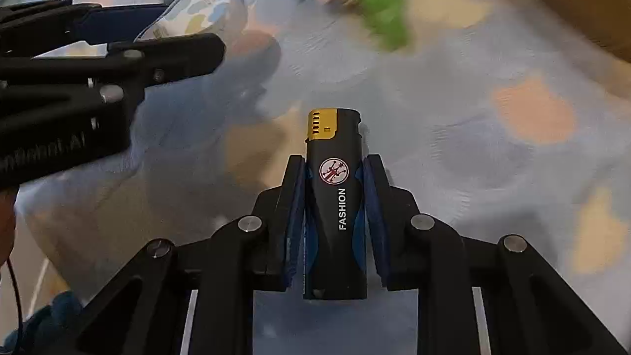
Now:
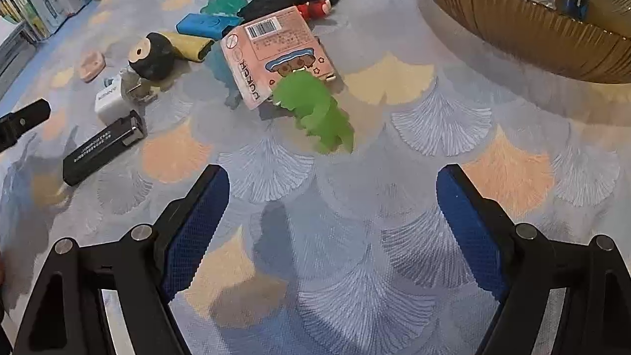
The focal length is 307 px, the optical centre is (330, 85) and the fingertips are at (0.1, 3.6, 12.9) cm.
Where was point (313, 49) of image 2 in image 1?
out of view
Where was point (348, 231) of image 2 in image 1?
[401, 119]
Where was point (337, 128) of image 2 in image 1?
[403, 32]
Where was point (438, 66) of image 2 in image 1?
[494, 6]
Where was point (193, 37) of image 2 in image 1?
out of view
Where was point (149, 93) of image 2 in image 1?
out of view
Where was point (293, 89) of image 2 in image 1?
out of view
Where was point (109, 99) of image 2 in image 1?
out of view
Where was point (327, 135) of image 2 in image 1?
[392, 36]
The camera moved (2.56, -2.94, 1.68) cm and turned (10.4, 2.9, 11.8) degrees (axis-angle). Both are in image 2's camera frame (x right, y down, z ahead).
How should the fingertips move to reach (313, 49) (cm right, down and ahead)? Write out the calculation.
Match in image 1: out of view, so can't triangulate
Depth by eye ≈ 18.4 cm
Right of the camera = (x - centre x) * depth / focal length = (313 - 330) * 18.4 / 307 = -1.0 cm
Down from the camera = (y - centre y) * depth / focal length = (49 - 85) * 18.4 / 307 = -2.2 cm
Offset = (right, down, depth) - fingertips = (-1.0, -2.2, 18.4) - (0.1, 3.6, 12.9) = (-1.1, -5.8, 5.5) cm
Between the fingers? no
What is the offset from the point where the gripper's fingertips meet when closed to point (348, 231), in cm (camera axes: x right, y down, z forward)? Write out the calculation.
Match in image 1: (401, 119)
Lens distortion: too large to triangulate
Depth by eye ≈ 12.7 cm
Right of the camera ≈ 0.8 cm
Down from the camera ≈ 6.5 cm
Offset = (right, down, depth) - fingertips = (0.8, 6.5, 12.7) - (0.1, 3.6, 12.9) = (0.7, 2.9, -0.2) cm
Between the fingers? no
